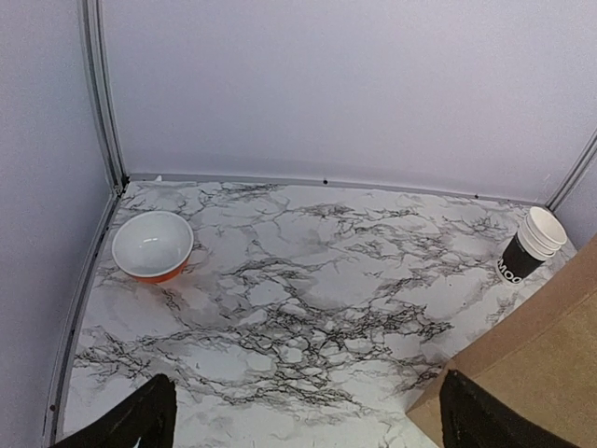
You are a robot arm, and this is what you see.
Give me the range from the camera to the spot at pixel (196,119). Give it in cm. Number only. 52.1
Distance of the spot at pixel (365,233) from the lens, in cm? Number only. 55.1
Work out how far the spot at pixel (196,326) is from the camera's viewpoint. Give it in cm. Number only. 38.4
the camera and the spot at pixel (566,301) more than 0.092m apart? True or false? True
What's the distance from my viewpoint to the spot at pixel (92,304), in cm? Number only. 36.9
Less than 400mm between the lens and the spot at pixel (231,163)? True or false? False
